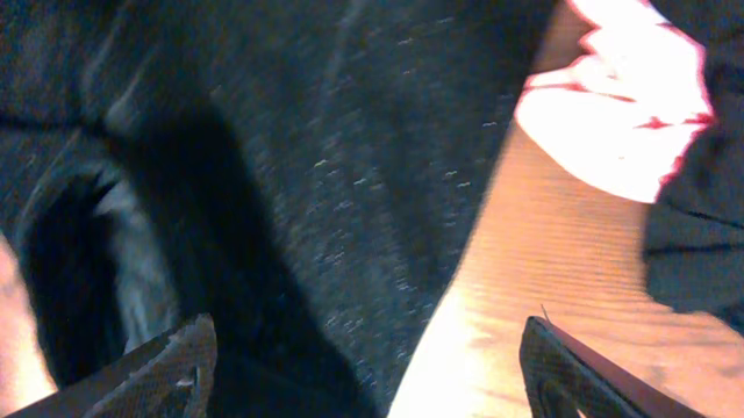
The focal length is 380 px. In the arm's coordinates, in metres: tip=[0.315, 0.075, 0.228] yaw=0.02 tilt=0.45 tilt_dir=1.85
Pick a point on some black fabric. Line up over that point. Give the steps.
Black fabric: pixel (693, 245)
Going straight down, the gripper lands at: (403, 248)
Offset right in the picture ≈ 0.216 m
Offset up in the picture ≈ 0.010 m
Picture right, in the arm's axes = (cos(yaw), sin(yaw)) = (cos(0.02), sin(0.02)) = (1.000, 0.020)
Picture up, in the arm's axes = (-sin(yaw), cos(yaw)) = (-0.020, 1.000)
Move = offset right * picture right + offset up * picture up = 0.216 * (1.000, 0.020) + 0.010 * (-0.020, 1.000) = (0.216, 0.014) m
Goal = tip + move = (0.315, 0.075) + (0.216, 0.014) = (0.531, 0.089) m
Length of the move = sqrt(0.216^2 + 0.014^2) = 0.216 m
Lined up before the move (within 0.02 m)? 0.216 >= 0.02, so no
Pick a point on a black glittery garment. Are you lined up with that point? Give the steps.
Black glittery garment: pixel (251, 141)
Going straight down, the gripper lands at: (403, 248)
Offset right in the picture ≈ -0.140 m
Offset up in the picture ≈ 0.096 m
Picture right, in the arm's axes = (cos(yaw), sin(yaw)) = (cos(0.02), sin(0.02)) = (1.000, 0.020)
Picture up, in the arm's axes = (-sin(yaw), cos(yaw)) = (-0.020, 1.000)
Move = offset right * picture right + offset up * picture up = -0.140 * (1.000, 0.020) + 0.096 * (-0.020, 1.000) = (-0.142, 0.093) m
Goal = tip + move = (0.315, 0.075) + (-0.142, 0.093) = (0.173, 0.168) m
Length of the move = sqrt((-0.142)^2 + 0.093^2) = 0.170 m
Lined up (within 0.02 m)? 0.170 >= 0.02, so no
